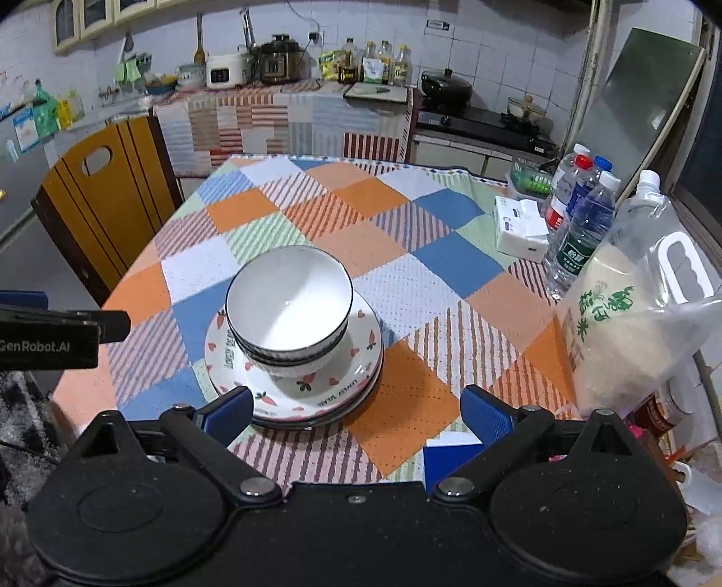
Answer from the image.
What's the range from the camera to the spot at (601, 218), in inches? 14.5 inches
What's the range from the camera to the spot at (577, 278), in inches? 15.3 inches
What's the range from the camera to the spot at (516, 244), in inches? 21.0 inches
What's the range from the camera to the spot at (278, 305), in inches? 12.2 inches
What's the range from the camera to the spot at (285, 312), in inches? 12.1 inches
What's the range from the camera to the spot at (242, 126), in inches? 54.1 inches
please estimate depth for the spot at (603, 437)
[inches] 2.8 inches
